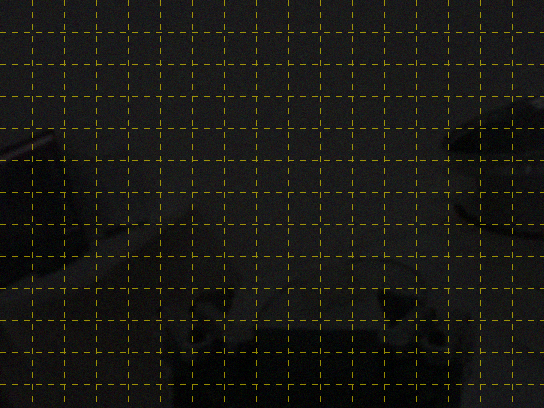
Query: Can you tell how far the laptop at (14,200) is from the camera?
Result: About 891 mm from the camera.
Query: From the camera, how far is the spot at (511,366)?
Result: Roughly 364 mm.
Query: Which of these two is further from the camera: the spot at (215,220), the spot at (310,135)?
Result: The more distant is the spot at (215,220).
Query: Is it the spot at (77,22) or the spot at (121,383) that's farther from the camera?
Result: Farther: the spot at (121,383)
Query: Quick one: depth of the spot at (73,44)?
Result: It's roughly 788 mm from the lens.
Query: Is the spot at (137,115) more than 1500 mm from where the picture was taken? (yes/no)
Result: No
